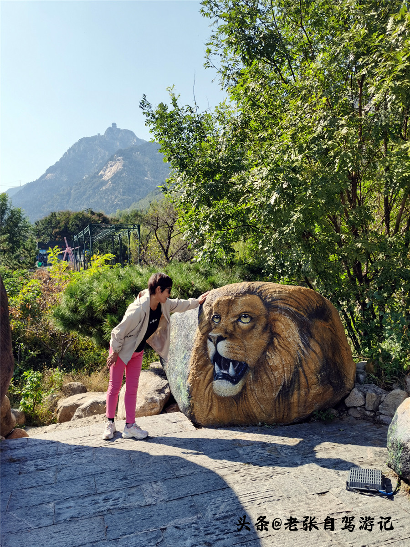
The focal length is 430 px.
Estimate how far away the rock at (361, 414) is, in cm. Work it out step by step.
Opposite edges: (347, 410), (374, 415)
Real size ≈ 27.7 cm
Size in pixels = sqrt((374 - 347)^2 + (415 - 410)^2) = 27 px
Depth = focal length * real size / size in pixels = 430 * 27.7 / 27 = 441.1 cm
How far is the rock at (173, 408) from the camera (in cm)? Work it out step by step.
Opposite edges: (164, 409), (178, 407)
Real size ≈ 15.7 cm
Size in pixels = sqrt((178 - 164)^2 + (409 - 407)^2) = 14 px
Depth = focal length * real size / size in pixels = 430 * 15.7 / 14 = 482.2 cm
